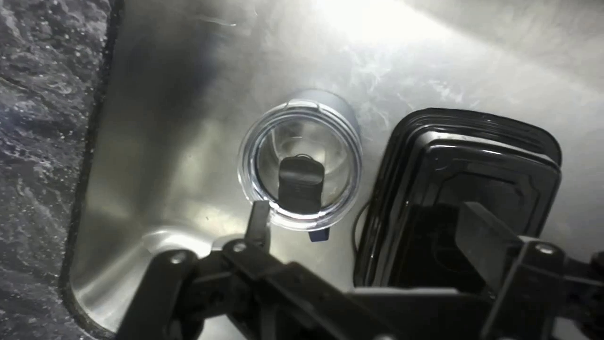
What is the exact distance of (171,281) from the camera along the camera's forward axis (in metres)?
0.10

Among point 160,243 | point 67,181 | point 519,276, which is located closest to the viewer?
point 519,276

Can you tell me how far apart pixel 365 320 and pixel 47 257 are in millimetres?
282

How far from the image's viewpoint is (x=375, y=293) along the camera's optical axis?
0.10m

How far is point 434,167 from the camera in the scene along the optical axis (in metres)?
0.29

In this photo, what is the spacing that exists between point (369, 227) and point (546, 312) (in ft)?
0.90

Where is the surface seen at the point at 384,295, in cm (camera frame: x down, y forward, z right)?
(3.4, 9.5, 2.3)

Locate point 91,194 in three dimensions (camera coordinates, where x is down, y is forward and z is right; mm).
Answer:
(17, 262, -158)

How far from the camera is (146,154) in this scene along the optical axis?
0.32 m

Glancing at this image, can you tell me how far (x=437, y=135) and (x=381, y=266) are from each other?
0.445 feet

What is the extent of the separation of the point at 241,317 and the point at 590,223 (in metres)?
0.36

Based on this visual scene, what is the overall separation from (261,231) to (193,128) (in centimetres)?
25.7

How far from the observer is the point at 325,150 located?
1.115 feet

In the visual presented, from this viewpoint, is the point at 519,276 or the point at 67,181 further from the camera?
the point at 67,181

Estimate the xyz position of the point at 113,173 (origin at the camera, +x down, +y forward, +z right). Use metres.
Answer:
(0.001, 0.279, -0.152)

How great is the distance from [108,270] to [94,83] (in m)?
0.19

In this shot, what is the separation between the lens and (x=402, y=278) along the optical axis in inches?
12.99

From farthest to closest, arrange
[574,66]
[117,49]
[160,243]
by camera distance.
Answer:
[160,243]
[574,66]
[117,49]

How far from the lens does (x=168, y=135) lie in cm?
34.7

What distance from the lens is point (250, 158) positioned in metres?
0.27

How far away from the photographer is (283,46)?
32.3cm

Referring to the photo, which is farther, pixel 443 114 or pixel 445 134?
pixel 443 114

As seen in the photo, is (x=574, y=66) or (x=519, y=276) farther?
(x=574, y=66)
